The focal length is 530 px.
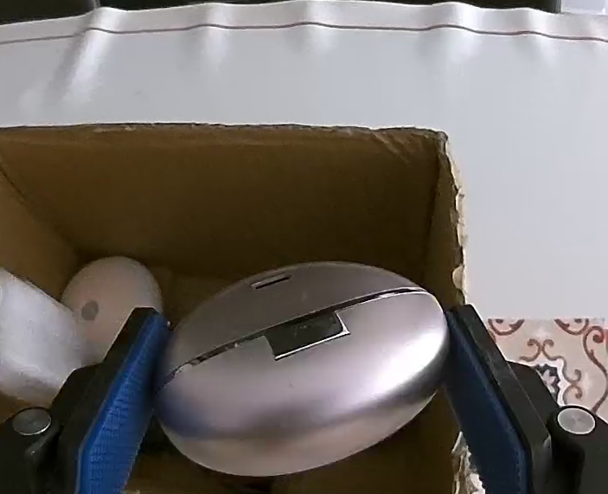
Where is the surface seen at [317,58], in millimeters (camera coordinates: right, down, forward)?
(12, -159, 432)

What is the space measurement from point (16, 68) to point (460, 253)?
50.8 cm

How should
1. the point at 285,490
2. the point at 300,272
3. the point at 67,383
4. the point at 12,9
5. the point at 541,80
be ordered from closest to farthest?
the point at 67,383, the point at 300,272, the point at 285,490, the point at 541,80, the point at 12,9

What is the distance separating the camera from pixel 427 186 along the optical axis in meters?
0.220

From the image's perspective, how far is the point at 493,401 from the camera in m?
0.087

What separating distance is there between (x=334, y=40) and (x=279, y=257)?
0.236m

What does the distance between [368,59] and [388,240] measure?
0.726ft

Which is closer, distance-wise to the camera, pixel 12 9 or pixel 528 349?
pixel 528 349

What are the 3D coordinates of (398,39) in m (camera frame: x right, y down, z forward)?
(0.083, -0.178, 0.432)

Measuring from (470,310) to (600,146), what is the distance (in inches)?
12.91

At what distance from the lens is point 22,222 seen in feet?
0.921

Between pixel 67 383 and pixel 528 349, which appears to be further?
pixel 528 349

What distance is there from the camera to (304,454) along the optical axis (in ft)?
0.321

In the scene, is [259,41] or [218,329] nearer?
[218,329]

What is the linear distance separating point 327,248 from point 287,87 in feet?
0.635

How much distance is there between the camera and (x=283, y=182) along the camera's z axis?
0.231m

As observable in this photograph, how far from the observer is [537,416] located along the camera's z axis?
0.266 feet

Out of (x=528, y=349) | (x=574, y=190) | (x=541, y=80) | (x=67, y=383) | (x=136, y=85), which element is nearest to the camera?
(x=67, y=383)

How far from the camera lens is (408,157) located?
0.205 m

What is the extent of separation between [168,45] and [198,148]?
0.988ft

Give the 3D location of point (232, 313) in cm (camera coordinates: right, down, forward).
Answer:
(-1.5, 1.4, 10.9)

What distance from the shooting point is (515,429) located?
8.0 cm

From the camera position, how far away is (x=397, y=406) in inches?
3.93
